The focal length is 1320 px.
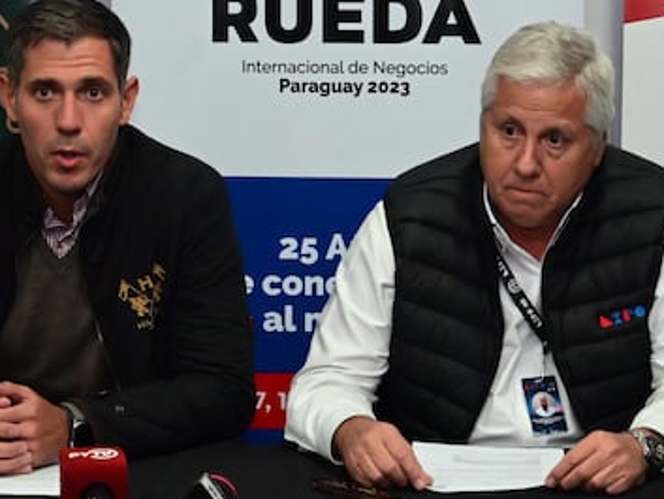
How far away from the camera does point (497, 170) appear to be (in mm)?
2242

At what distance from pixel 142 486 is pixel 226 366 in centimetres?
47

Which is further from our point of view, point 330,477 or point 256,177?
point 256,177

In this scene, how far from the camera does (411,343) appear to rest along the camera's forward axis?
2.29m

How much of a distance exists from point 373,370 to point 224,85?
121cm

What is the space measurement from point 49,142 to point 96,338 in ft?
1.19

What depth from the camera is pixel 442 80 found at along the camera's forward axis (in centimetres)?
326

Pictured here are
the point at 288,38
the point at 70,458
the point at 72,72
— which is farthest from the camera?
the point at 288,38

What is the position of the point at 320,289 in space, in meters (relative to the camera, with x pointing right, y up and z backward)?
(-0.03, -0.10, -3.37)

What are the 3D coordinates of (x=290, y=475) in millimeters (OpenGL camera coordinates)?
(-57, -314, -1876)

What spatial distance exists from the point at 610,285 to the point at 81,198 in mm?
946

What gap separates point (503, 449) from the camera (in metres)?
2.00

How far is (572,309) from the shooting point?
225cm

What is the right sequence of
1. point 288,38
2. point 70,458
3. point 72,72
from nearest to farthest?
point 70,458 → point 72,72 → point 288,38

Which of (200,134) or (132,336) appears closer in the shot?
(132,336)

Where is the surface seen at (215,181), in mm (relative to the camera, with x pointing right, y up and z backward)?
(-215, 125, -2438)

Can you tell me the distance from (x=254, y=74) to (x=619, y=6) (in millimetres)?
1005

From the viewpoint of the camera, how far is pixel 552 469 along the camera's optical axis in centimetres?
182

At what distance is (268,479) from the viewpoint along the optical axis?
185 centimetres

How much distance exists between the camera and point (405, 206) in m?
2.35

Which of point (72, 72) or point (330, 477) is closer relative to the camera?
point (330, 477)

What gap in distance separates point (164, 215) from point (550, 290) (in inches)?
27.1

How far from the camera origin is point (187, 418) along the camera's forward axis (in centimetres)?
208
